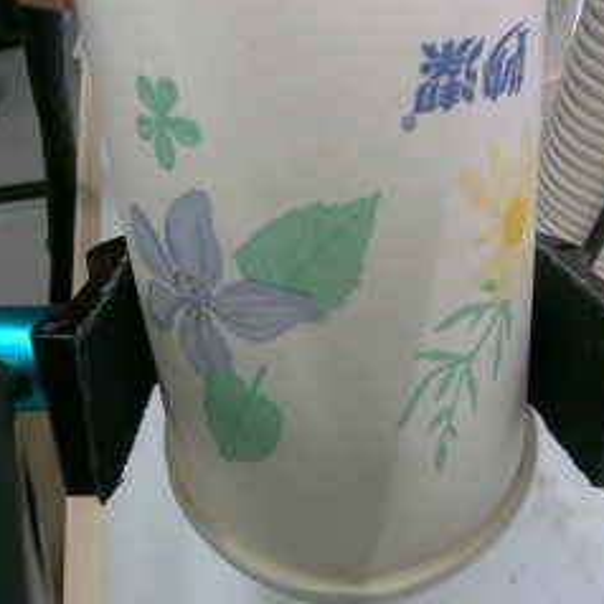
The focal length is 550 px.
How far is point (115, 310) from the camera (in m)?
0.086
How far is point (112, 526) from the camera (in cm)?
18.2
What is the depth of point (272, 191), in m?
0.063
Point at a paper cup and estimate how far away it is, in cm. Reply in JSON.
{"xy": [321, 125], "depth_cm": 5.9}
